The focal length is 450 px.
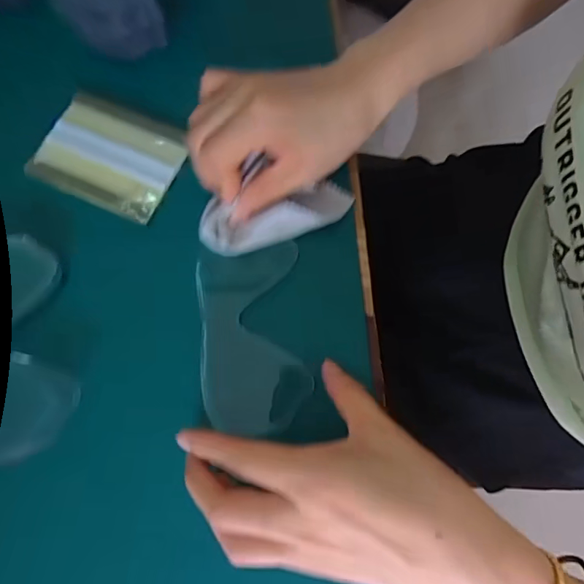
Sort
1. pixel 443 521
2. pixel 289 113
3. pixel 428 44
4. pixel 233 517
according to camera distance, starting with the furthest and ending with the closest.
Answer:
pixel 428 44, pixel 289 113, pixel 233 517, pixel 443 521

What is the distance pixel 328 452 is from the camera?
0.703 ft

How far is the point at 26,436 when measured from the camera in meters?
0.260

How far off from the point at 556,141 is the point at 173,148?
240 millimetres

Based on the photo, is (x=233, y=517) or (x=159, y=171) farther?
(x=159, y=171)

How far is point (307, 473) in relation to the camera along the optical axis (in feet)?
0.666

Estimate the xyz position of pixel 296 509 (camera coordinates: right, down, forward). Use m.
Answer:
(0.002, 0.100, 0.204)

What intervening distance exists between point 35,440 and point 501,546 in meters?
0.250

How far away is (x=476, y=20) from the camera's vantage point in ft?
0.959

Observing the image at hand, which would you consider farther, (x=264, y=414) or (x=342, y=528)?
(x=264, y=414)

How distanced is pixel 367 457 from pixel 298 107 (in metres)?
0.194

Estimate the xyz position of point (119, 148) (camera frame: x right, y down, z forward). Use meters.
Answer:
(-0.124, -0.103, 0.319)

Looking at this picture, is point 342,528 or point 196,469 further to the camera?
point 196,469

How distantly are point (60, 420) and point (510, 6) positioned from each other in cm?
38.8

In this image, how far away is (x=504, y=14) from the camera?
0.297m

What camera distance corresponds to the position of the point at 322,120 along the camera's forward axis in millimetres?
268

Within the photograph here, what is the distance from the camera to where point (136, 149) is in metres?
0.321

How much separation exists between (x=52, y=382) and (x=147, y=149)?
17.2cm

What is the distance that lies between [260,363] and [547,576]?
6.83 inches

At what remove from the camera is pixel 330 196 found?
1.005 feet

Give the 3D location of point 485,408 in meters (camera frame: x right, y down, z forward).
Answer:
(0.152, 0.092, 0.353)

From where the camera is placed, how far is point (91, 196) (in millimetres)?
312

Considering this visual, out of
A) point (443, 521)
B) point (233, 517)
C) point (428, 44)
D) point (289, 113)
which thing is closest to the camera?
point (443, 521)
